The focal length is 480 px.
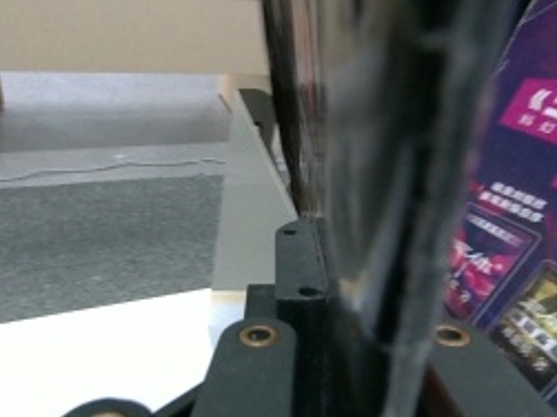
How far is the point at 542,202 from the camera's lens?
22.6 cm

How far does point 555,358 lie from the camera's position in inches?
8.76

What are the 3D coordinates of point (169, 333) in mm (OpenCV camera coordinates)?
(-74, 85, 326)

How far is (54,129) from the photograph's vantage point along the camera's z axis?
1.693 meters

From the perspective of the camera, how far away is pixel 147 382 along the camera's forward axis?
0.291 metres

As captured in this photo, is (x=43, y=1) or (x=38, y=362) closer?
(x=38, y=362)

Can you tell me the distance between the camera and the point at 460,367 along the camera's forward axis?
6.8 centimetres

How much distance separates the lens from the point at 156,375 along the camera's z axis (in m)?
0.296

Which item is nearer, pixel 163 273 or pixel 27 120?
pixel 163 273

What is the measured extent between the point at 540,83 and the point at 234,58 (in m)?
1.357

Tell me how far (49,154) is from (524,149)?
1.600 meters

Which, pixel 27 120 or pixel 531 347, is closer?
pixel 531 347

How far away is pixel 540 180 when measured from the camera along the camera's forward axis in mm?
225

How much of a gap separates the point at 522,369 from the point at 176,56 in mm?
1358

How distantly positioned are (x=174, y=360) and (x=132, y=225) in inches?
44.43

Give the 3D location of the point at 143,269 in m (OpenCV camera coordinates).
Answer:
(-0.352, 0.160, 1.260)

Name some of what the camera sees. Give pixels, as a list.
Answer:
- magazine (351,180)

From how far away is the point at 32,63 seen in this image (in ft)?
4.204
